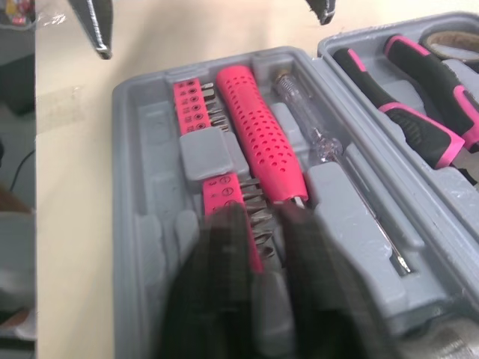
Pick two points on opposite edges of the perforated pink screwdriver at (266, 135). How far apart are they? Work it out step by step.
Actual size ≈ 2.1 cm
Opposite edges: (242, 147), (281, 129)
Size in pixels = √((281 − 242)² + (147 − 129)²) = 43 px
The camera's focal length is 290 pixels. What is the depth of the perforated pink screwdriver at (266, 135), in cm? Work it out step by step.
Depth = focal length × actual size / size in pixels = 290 × 2.1 / 43 = 14.2 cm
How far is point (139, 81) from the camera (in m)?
0.177
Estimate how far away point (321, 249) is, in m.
0.070
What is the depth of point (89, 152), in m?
0.176
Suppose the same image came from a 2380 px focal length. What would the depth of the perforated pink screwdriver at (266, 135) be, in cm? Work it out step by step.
Depth = focal length × actual size / size in pixels = 2380 × 2.1 / 43 = 116.2 cm
